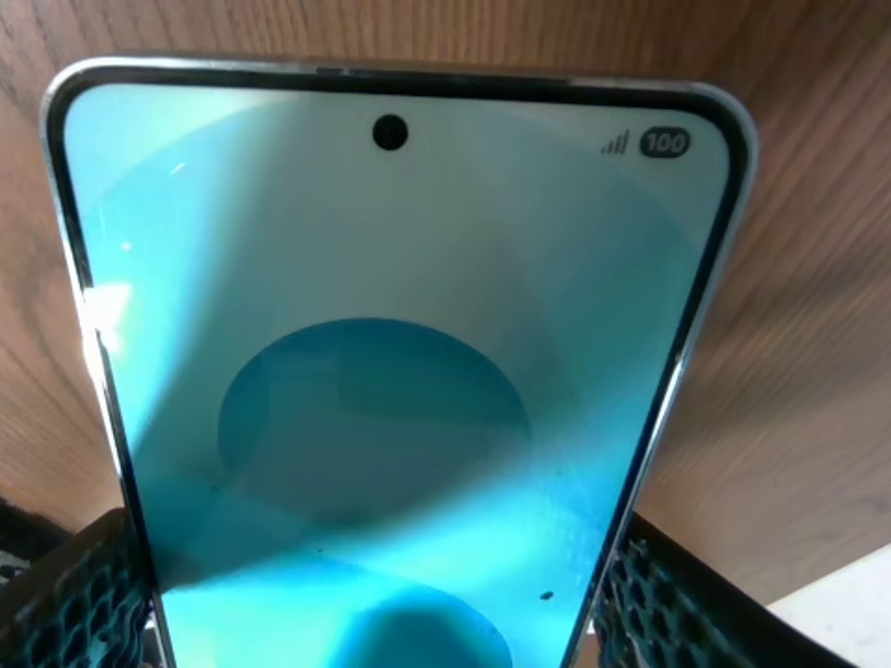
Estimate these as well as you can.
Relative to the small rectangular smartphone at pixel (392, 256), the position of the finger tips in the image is lower.
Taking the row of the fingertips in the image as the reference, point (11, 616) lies below it.
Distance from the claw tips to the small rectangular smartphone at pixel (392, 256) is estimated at 5.1cm.
